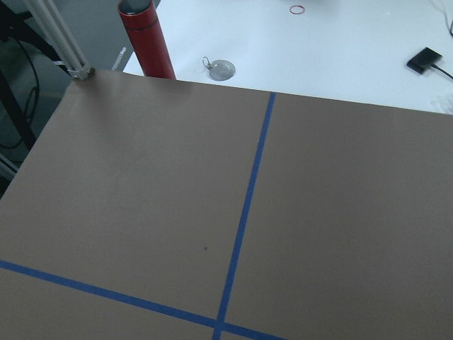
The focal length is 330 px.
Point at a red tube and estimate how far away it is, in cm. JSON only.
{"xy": [146, 38], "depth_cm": 59.7}
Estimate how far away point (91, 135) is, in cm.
58.8
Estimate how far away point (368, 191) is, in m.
0.49
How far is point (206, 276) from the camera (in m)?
0.45
